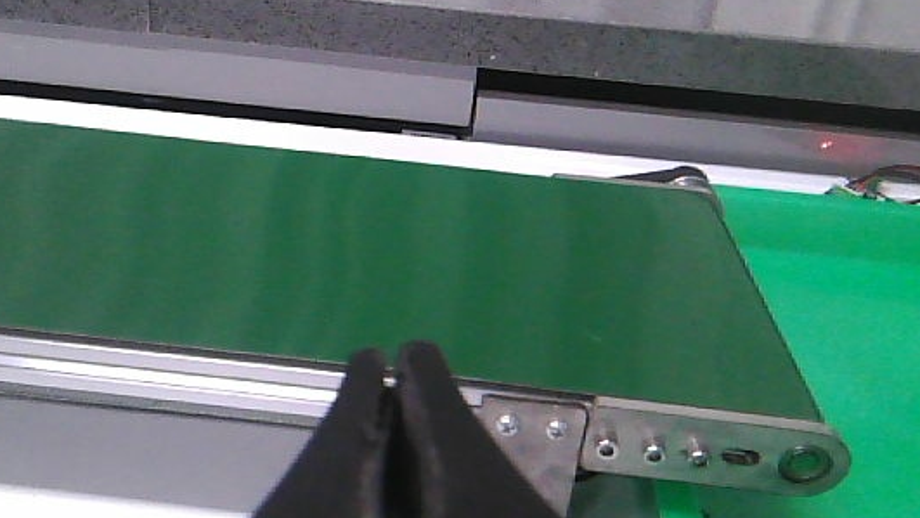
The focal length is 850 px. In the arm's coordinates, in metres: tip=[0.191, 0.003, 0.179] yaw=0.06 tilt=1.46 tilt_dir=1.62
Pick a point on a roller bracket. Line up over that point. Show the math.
Roller bracket: at (671, 444)
Spot straight below the gripper: below the image
Error right in the image ~ 0.090 m
Error up in the image ~ 0.115 m
Image right, in the arm's axes = (cos(yaw), sin(yaw)) = (cos(0.06), sin(0.06)) = (0.998, 0.060)
Image up, in the arm's axes = (-sin(yaw), cos(yaw)) = (-0.060, 0.998)
Move = error right * image right + error up * image up = 0.090 * (0.998, 0.060) + 0.115 * (-0.060, 0.998) = (0.083, 0.120) m
New position = tip + move = (0.191, 0.003) + (0.083, 0.120) = (0.274, 0.123) m
Distance to move = sqrt(0.083**2 + 0.120**2) = 0.146 m
Lined up already (within 0.02 m)? 0.146 >= 0.02, so no
